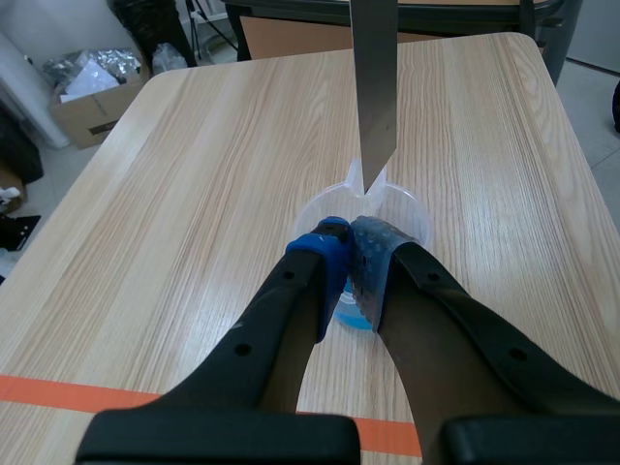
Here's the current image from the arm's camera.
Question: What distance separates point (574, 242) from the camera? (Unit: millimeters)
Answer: Around 319 mm

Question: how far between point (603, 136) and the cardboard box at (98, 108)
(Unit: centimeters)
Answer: Around 218.3 cm

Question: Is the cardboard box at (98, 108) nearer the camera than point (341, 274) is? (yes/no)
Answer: No

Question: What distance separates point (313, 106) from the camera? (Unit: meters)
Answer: Around 0.518 m

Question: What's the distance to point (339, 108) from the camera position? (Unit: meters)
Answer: Around 0.502 m

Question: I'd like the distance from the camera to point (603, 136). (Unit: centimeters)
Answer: Around 130.1 cm

